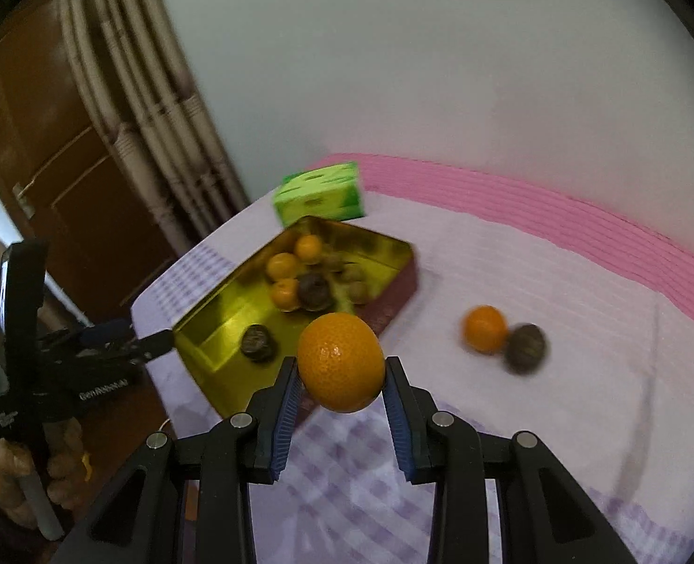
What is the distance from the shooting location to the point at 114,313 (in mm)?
1074

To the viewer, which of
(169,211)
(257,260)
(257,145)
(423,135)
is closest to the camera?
(257,260)

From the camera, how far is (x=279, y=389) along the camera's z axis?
0.09 metres

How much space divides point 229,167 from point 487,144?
1071mm

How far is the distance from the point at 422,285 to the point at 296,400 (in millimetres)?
227

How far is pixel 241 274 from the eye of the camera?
1.106 ft

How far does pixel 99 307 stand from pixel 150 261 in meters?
0.36

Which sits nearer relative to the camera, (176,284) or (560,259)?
(560,259)

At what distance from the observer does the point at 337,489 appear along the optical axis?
0.582ft

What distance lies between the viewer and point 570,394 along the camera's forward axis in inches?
6.89

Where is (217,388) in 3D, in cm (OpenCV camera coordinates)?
(-13.7, 11.3, 26.9)

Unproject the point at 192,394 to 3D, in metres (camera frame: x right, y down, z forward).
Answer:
(-0.173, 0.126, 0.273)

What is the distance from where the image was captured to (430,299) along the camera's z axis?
0.29 metres

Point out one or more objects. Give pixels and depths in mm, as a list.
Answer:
- green tissue pack (319, 198): 409 mm
- gold tin tray (221, 311): 330 mm
- pink mat (553, 217): 325 mm
- dark fruit (525, 348): 195 mm

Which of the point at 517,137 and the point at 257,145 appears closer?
the point at 517,137

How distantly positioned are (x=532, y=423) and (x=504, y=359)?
63mm

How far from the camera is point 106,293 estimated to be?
1.02m

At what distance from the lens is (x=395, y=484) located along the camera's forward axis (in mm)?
170
